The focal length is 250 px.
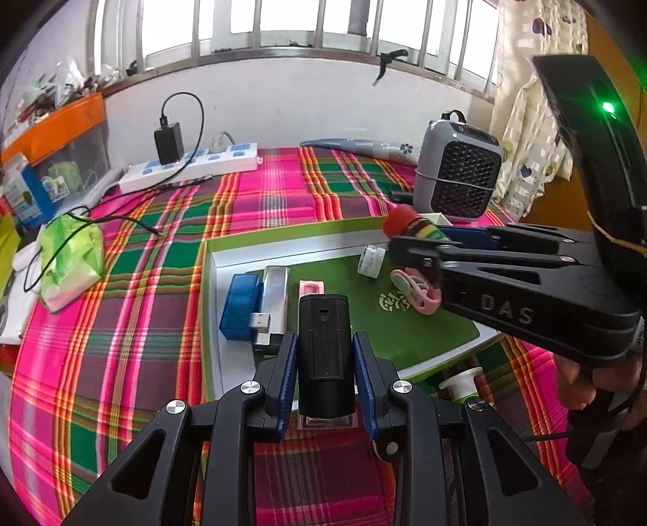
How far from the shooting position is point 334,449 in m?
0.126

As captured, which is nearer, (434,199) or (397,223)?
(397,223)

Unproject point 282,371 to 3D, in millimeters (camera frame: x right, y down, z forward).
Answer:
(-15, 37, 89)

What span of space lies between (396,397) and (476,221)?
0.347 m

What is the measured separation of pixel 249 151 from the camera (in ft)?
1.181

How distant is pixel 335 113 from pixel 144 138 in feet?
1.556

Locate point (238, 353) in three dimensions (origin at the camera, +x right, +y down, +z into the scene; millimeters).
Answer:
(-59, 55, 163)

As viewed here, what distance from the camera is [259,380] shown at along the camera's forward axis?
8.4cm

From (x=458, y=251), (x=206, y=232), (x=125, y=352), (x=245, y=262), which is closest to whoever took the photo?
(x=458, y=251)

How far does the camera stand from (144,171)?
31.4 cm

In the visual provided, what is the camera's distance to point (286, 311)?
0.182 meters

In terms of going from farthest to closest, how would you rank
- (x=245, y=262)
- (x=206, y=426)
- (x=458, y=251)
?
(x=245, y=262) > (x=458, y=251) > (x=206, y=426)

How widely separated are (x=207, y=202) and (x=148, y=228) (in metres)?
0.087

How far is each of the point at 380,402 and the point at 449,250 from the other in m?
0.074

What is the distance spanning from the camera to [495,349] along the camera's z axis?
177 millimetres

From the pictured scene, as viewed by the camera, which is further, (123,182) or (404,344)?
(123,182)

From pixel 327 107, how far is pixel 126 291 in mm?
560

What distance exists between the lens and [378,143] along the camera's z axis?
1.348ft

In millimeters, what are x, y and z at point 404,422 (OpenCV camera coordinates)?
(26, 46, 66)

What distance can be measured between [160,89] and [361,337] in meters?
0.636

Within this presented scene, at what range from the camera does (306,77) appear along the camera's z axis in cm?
43.5

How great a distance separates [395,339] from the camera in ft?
0.597

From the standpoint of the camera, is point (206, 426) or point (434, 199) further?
point (434, 199)
